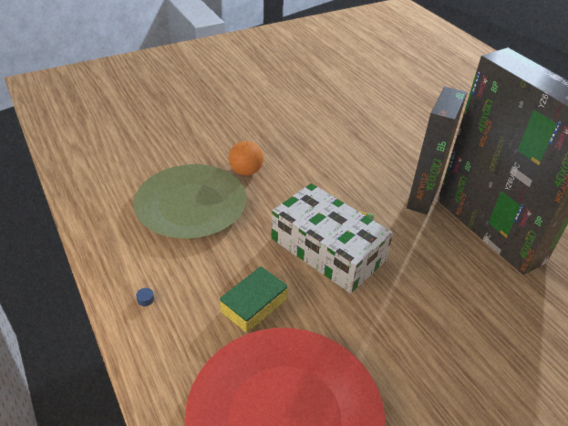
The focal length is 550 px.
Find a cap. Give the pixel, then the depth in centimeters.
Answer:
(145, 296), 80.1 centimeters

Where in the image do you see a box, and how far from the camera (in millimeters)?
[514, 160], 815 millimeters

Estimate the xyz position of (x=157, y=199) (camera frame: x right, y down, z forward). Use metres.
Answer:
(-0.222, -0.024, 0.966)

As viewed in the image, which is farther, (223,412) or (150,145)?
(150,145)

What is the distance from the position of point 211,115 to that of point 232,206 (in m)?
0.307

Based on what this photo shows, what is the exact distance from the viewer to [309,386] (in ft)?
2.349

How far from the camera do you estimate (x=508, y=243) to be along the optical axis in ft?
2.889

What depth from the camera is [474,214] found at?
0.927 m

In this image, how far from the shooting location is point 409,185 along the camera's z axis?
3.377 feet

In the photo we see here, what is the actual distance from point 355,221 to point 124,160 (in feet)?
1.553

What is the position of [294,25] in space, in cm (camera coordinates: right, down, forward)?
(2.7, -51.3, 151.4)

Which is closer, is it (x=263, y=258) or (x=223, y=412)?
(x=223, y=412)

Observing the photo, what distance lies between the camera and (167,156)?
1.067 m

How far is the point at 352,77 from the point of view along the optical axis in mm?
1320

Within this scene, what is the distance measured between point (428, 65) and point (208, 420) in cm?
104.4

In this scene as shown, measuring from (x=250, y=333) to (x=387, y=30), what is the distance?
1062 millimetres

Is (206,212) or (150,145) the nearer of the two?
(206,212)

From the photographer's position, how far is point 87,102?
119.6cm

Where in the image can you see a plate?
[190,201]

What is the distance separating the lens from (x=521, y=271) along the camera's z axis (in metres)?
0.875
